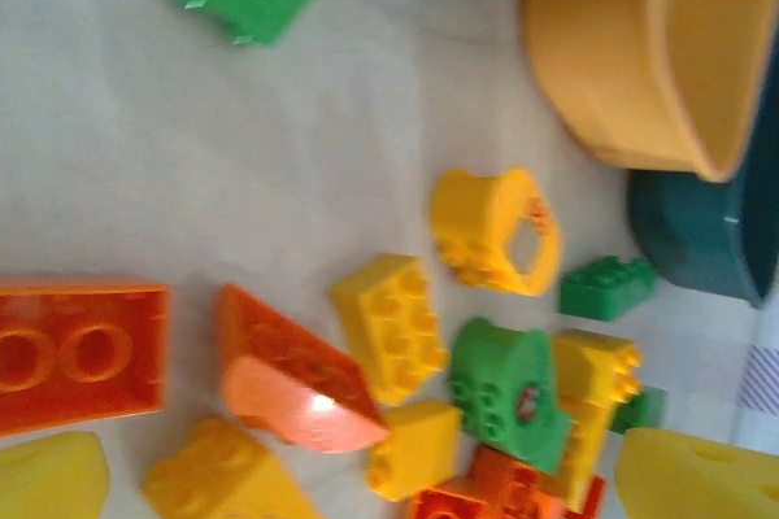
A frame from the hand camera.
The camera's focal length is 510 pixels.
To slide the red-orange lego at (47,353) toward the yellow lego brick at (223,493), which way do I push it, right or left, from the camera's view? -> right
Sweeping a sheet leftward across the whole view, which ends up covered first: the yellow lego brick at (223,493) or the red-orange lego at (47,353)? -> the yellow lego brick
